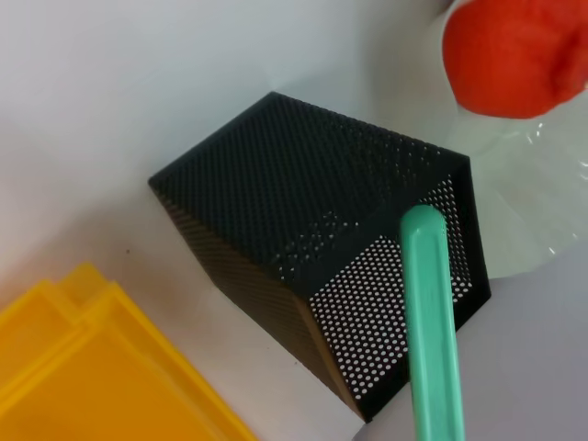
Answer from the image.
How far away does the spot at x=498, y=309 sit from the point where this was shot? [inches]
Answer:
Around 16.9 in.
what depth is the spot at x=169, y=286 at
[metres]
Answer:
Somewhere near 0.257 m.
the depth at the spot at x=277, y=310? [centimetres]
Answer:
It's roughly 19.2 cm from the lens.
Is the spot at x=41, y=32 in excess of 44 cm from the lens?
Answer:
no
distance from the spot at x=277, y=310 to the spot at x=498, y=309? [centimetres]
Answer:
The distance is about 28.9 cm.
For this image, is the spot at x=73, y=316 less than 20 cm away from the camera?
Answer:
yes
